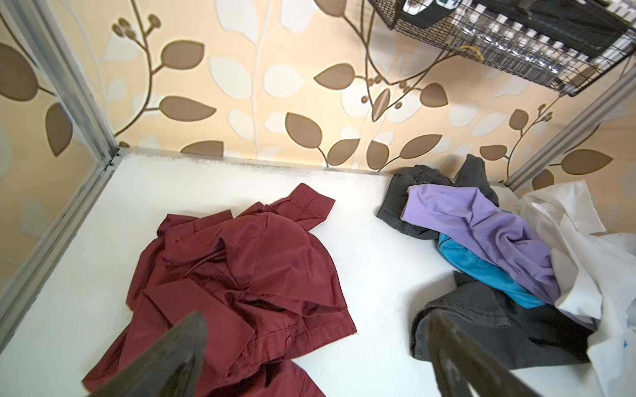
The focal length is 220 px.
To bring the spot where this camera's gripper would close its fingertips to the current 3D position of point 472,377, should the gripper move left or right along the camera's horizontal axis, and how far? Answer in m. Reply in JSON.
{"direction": "right", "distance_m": 0.048}

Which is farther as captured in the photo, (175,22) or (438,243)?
(438,243)

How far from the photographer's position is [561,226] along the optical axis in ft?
1.486

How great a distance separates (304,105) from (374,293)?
38.9 centimetres

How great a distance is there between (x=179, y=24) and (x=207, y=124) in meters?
0.171

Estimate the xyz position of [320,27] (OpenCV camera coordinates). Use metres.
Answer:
(0.005, -0.282, 0.392)

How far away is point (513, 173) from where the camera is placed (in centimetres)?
75.4

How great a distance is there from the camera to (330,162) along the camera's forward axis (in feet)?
2.018

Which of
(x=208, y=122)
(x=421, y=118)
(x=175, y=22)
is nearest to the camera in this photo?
(x=175, y=22)

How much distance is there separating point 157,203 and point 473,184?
716 millimetres

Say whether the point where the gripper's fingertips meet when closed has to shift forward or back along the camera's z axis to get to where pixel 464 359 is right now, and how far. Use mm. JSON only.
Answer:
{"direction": "back", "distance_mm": 24}

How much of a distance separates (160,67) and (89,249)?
312 millimetres

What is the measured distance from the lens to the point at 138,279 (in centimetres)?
31.9

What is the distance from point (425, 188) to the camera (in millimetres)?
522

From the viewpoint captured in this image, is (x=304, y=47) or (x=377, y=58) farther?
(x=377, y=58)

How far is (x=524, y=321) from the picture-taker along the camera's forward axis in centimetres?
42.8

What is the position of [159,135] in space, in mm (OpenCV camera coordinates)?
(-353, -130, 493)

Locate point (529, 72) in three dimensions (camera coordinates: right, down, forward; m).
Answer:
(0.325, -0.180, 0.338)

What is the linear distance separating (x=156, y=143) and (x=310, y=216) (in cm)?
38.8

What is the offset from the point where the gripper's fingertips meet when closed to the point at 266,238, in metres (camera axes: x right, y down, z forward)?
(-0.077, 0.007, 0.244)

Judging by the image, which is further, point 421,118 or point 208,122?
point 421,118

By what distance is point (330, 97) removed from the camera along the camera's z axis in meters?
0.484

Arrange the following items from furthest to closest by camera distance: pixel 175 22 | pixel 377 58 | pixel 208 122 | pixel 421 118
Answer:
1. pixel 421 118
2. pixel 208 122
3. pixel 377 58
4. pixel 175 22

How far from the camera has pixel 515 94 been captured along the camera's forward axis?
541 millimetres

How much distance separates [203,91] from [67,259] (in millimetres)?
340

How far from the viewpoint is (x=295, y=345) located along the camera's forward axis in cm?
30.6

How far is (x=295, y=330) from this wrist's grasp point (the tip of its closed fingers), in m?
0.247
